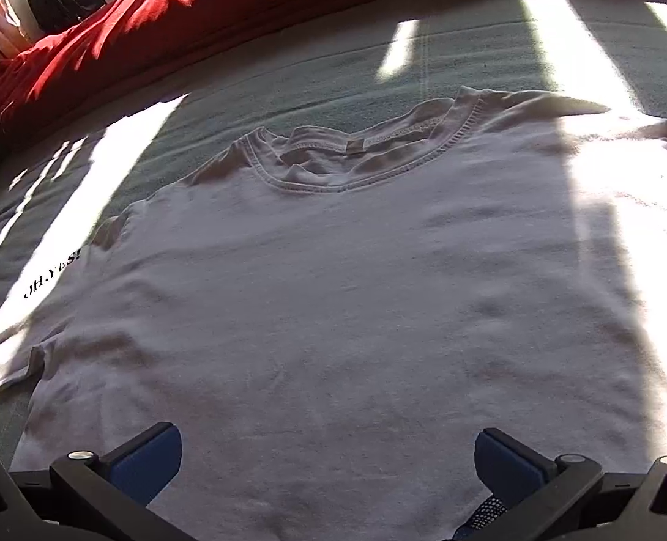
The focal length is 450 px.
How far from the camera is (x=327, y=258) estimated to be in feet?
0.856

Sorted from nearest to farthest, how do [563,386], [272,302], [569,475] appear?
[569,475] → [563,386] → [272,302]

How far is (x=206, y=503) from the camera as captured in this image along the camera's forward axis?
19.4 cm

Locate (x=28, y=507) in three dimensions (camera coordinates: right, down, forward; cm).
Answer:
(-5.2, 3.9, 5.7)

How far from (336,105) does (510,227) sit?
216 millimetres

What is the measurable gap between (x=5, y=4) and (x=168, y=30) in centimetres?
124.9

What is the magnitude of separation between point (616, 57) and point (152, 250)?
0.409 meters

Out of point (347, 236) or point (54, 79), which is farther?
point (54, 79)

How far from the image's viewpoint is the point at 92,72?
0.716 meters

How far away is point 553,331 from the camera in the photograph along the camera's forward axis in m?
0.180

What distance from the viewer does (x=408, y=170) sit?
11.20 inches

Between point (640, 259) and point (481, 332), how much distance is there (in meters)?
0.088

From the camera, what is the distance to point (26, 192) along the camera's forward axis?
65.5 cm

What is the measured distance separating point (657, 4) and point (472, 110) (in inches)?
12.22

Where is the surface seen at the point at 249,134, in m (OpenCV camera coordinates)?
(-0.071, -0.119, 0.378)

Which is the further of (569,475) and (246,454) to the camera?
(246,454)

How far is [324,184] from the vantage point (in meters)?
0.309

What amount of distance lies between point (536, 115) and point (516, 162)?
5.1 cm

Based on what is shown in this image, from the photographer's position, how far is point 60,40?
1.033 metres

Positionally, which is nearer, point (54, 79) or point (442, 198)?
point (442, 198)

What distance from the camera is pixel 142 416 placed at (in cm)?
24.1

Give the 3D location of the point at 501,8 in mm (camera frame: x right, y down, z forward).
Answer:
(174, -281, 401)

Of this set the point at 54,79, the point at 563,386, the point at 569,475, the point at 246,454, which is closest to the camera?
the point at 569,475
